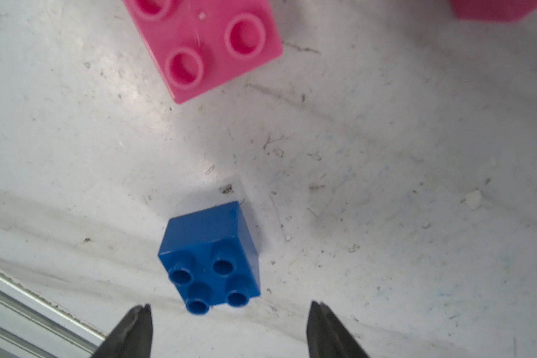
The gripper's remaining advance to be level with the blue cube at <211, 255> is 9 mm.
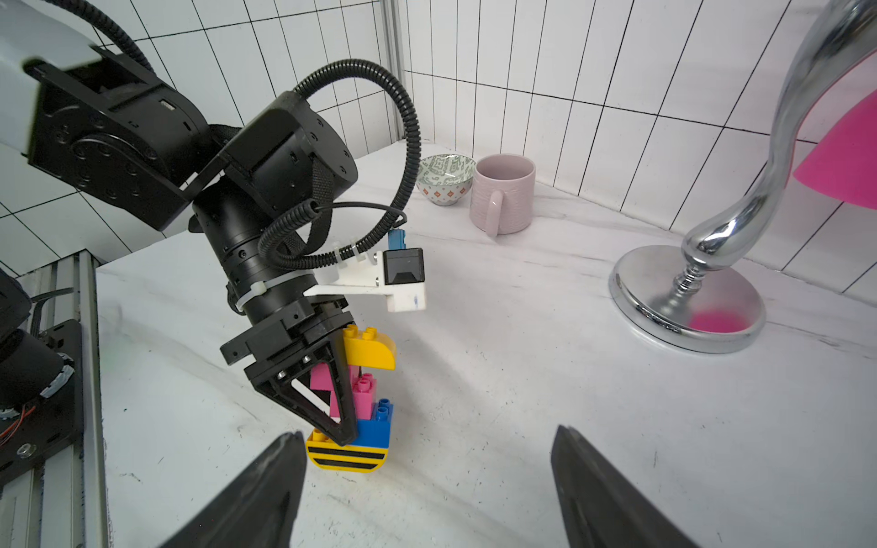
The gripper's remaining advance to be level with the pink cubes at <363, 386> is 116 mm.
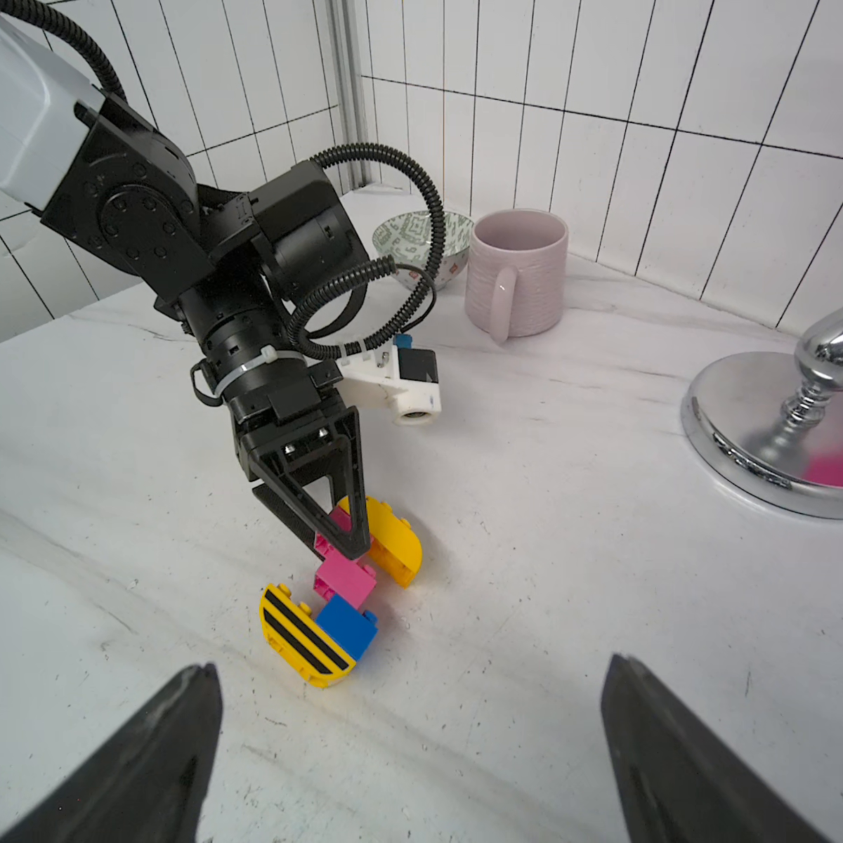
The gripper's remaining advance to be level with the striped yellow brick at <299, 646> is 118 mm.
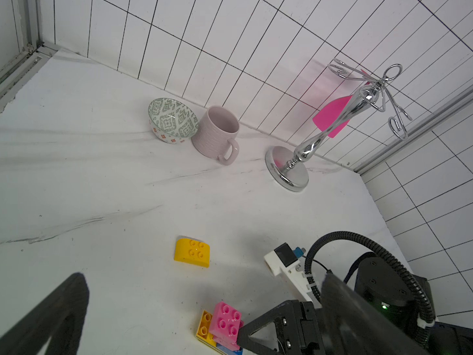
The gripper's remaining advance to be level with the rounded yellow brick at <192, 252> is 199 mm.
